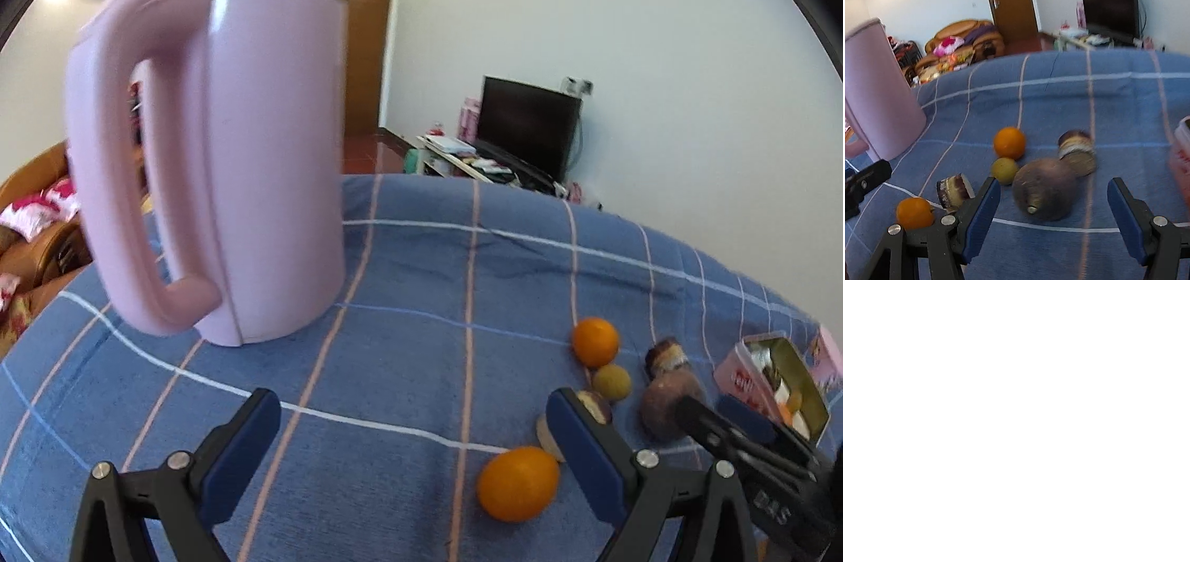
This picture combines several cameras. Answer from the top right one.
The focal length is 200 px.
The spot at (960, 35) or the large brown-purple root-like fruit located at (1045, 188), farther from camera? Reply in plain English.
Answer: From the camera's viewpoint, the farther of the spot at (960, 35) and the large brown-purple root-like fruit located at (1045, 188) is the spot at (960, 35).
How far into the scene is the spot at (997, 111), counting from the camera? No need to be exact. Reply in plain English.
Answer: Seen from the camera, the spot at (997, 111) lies at a depth of 272 millimeters.
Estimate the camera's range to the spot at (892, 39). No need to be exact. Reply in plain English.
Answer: The spot at (892, 39) appears at a camera distance of 3119 millimeters.
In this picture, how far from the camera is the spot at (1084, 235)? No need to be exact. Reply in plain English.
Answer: From the lens, the spot at (1084, 235) is about 132 millimeters away.
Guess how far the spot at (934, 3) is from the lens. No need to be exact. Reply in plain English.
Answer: Relative to the camera, the spot at (934, 3) sits at a depth of 3073 millimeters.
